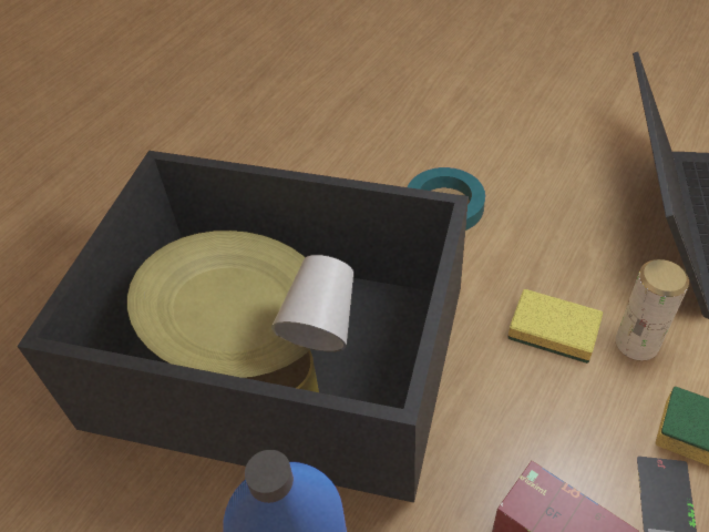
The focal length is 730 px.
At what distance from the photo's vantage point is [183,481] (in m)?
0.815

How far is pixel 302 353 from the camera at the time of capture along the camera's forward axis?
0.791 metres

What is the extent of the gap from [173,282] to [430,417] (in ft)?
1.083

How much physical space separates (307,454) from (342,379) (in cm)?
14.3

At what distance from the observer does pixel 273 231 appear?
956 mm

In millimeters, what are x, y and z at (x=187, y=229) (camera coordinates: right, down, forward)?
(-225, -49, 1001)

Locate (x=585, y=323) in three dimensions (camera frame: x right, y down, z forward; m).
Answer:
(0.283, 0.070, 0.888)

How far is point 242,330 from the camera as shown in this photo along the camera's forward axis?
0.821 metres

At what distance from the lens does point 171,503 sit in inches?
31.45

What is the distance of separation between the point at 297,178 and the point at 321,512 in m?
0.453

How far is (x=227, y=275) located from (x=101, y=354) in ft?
0.640

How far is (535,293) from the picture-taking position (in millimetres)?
922

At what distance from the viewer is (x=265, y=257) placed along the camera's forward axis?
0.897 m

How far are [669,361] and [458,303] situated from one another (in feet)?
0.880

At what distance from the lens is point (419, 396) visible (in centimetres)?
67.2

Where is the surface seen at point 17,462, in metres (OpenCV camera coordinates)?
(-0.379, 0.221, 0.842)

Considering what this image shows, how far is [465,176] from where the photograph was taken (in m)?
1.073

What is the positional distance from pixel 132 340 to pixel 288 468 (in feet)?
1.666
